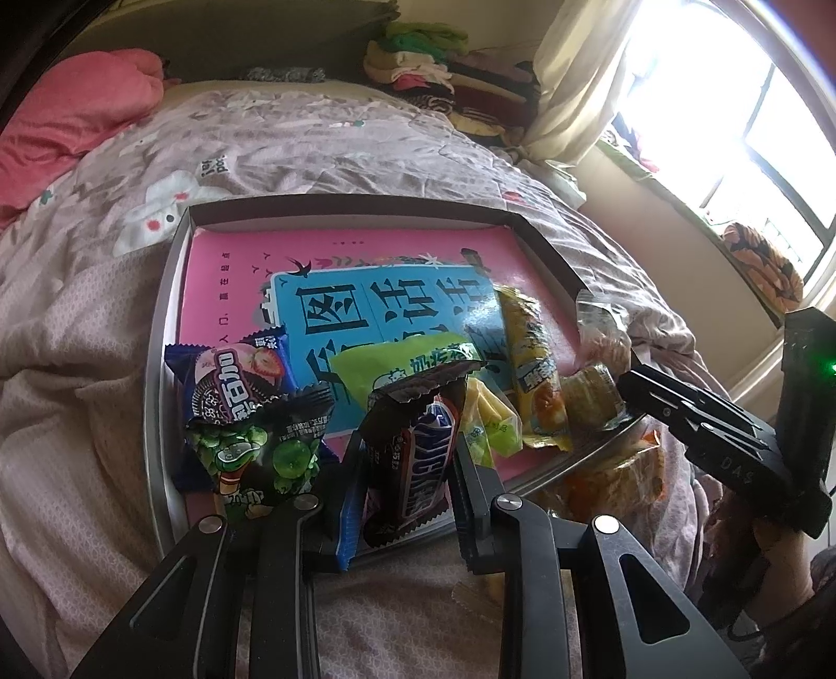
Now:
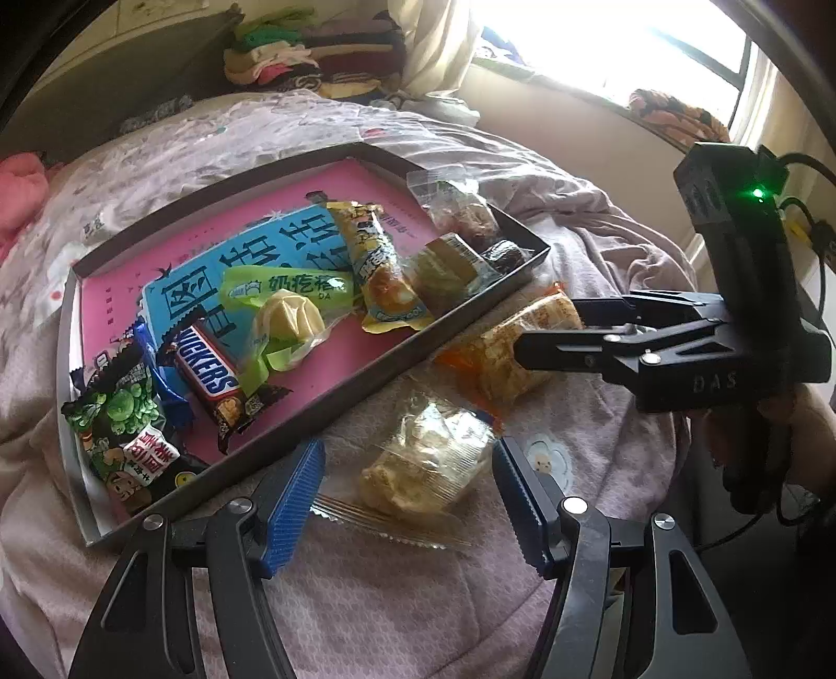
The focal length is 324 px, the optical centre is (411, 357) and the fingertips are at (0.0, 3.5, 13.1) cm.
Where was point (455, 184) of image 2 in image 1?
[614, 315]
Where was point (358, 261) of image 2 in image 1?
[524, 365]
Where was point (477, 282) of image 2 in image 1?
[614, 422]
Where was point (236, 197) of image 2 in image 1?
[390, 219]
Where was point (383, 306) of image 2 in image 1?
[542, 421]
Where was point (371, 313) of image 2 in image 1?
[530, 423]
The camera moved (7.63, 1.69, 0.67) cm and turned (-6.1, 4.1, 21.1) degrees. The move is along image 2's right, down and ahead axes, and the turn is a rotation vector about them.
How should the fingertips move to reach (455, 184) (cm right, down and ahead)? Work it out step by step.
In image 1: (614, 315)
Lens distortion: too large to triangulate
Depth by eye ≈ 20.0 cm
Right of the camera ≈ 3.1 cm
Down from the camera ≈ -12.1 cm
From the fingertips = (right, down, depth) − fingertips = (3.1, -12.1, 20.0) − (0.0, 3.5, 13.1) = (3.1, -15.6, 6.9) cm
Would the fingertips close on that exact spot? no
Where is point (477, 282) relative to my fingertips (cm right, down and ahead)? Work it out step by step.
In image 1: (614, 422)
Lens distortion: too large to triangulate
Depth by eye ≈ 16.6 cm
Right of the camera ≈ 3.5 cm
Down from the camera ≈ -4.0 cm
From the fingertips = (right, down, depth) − fingertips = (3.5, -4.0, 16.6) − (0.0, 3.5, 13.1) = (3.5, -7.5, 3.5) cm
Would the fingertips close on that exact spot? no
